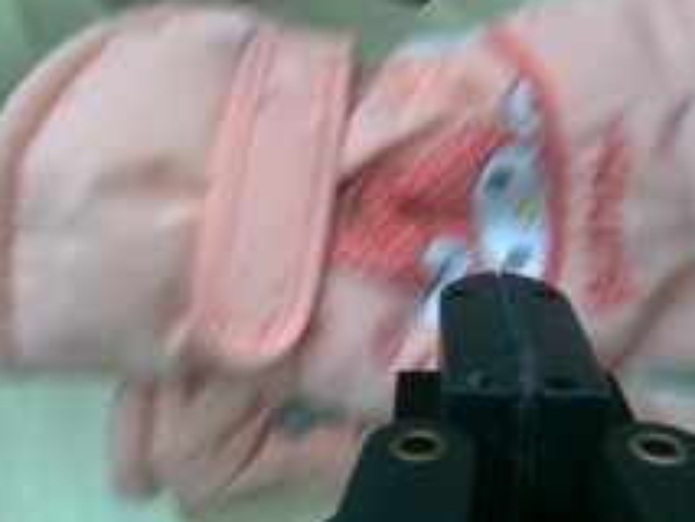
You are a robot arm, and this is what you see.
What's the depth of the spot at pixel (461,520) in this frame?
[a] 5.9 cm
[b] 2.2 cm
[c] 3.6 cm
[d] 1.4 cm
=> a
What's the depth of the spot at pixel (380,487) in this frame?
[a] 4.1 cm
[b] 6.4 cm
=> b
What's the depth of the spot at pixel (419,396) in this frame?
[a] 14.1 cm
[b] 5.4 cm
[c] 8.7 cm
=> c
What's the depth of the spot at pixel (500,334) in this frame?
[a] 14.1 cm
[b] 8.7 cm
[c] 37.0 cm
[d] 22.9 cm
=> b
What's the depth of the spot at pixel (650,233) in this frame?
[a] 28.9 cm
[b] 63.4 cm
[c] 139.1 cm
[d] 13.2 cm
=> d
What's the depth of the spot at pixel (246,334) in this frame?
[a] 9.6 cm
[b] 23.0 cm
[c] 6.2 cm
[d] 14.8 cm
=> d
i need the depth for the spot at pixel (4,399)
[a] 88.5 cm
[b] 23.8 cm
[c] 57.2 cm
[d] 36.9 cm
=> b
What's the distance between the spot at pixel (4,399) and the spot at pixel (380,487)?
[a] 36.0 cm
[b] 20.9 cm
[c] 62.1 cm
[d] 12.1 cm
=> b
